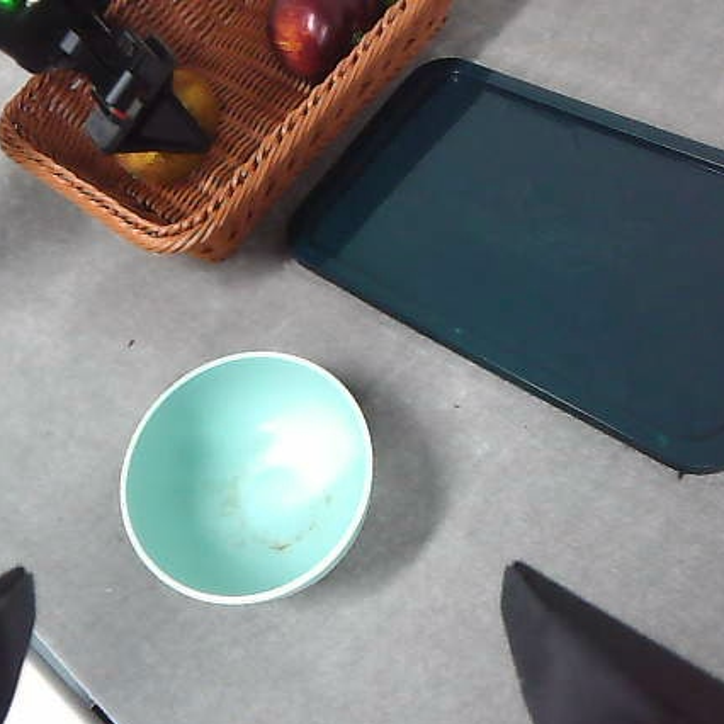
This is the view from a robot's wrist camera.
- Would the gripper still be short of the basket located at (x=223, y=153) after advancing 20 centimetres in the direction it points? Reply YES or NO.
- YES
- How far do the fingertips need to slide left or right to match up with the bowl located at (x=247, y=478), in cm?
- Left: 1.2 centimetres
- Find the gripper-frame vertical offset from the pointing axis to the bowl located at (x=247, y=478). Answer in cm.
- Down: 11.1 centimetres
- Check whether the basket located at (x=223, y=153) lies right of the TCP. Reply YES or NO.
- NO
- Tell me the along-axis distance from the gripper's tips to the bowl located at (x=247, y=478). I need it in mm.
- ~260 millimetres
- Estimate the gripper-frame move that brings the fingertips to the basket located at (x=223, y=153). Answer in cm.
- Left: 2.9 centimetres, up: 4.5 centimetres and forward: 41.0 centimetres
